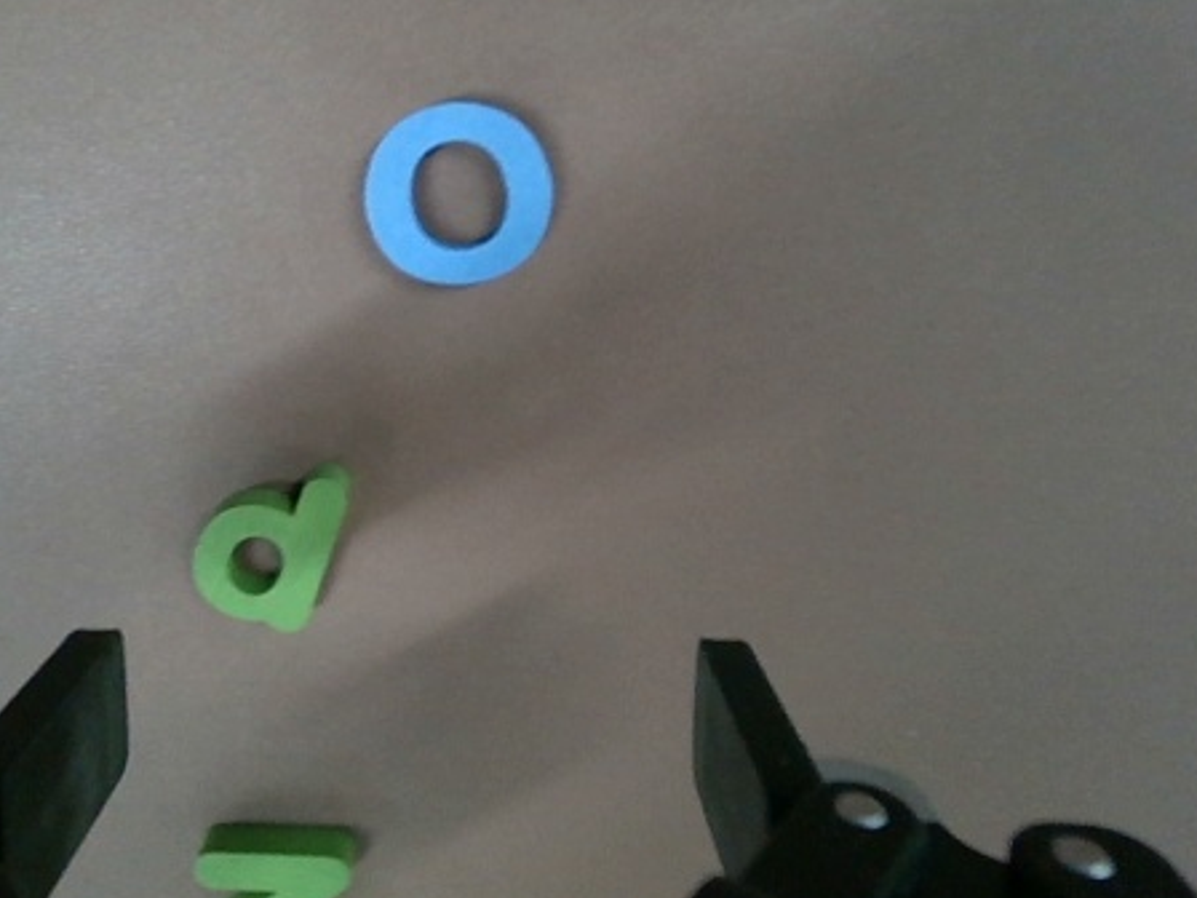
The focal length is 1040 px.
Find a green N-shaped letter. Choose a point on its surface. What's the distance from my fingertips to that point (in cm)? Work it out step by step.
Where the fingertips would meet: at (410, 694), depth ≈ 16.4 cm
Green N-shaped letter: at (287, 872), depth ≈ 20.7 cm
Forward = object depth - fingertip depth = 20.7 - 16.4 = 4.3 cm
Right of the fingertips ≈ -2.8 cm
Down from the fingertips ≈ 5.3 cm
Total distance = √(forward² + right² + down²) = √(4.3² + (-2.8)² + 5.3²) = 7.4 cm
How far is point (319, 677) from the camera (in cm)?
20.6
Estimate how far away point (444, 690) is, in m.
0.207
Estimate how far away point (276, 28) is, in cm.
18.1
